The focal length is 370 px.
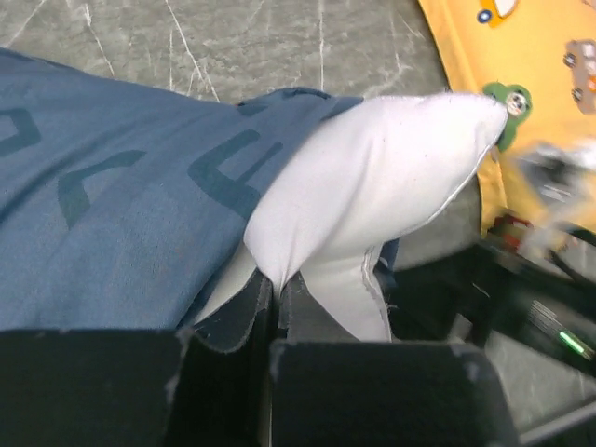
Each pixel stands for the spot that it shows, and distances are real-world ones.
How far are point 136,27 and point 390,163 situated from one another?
0.444 meters

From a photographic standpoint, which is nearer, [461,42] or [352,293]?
[352,293]

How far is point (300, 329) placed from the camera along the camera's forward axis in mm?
81

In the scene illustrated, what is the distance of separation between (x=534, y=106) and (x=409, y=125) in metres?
0.387

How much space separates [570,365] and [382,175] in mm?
185

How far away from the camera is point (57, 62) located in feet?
1.378

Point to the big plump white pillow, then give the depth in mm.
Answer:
(391, 158), 166 mm

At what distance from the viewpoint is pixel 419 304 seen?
0.267 meters

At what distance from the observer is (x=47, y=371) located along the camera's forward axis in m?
0.032

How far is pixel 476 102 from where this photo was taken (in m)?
0.181

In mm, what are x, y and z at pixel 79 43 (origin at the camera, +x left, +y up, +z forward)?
(264, 222, 439)

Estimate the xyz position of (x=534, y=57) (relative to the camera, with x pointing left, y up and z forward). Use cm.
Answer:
(-30.7, 21.8, 46.6)

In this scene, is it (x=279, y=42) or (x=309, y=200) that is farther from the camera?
(x=279, y=42)

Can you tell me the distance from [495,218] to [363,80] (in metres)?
0.262

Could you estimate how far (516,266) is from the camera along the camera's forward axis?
236mm

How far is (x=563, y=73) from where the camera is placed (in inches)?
18.33

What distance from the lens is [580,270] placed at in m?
0.524
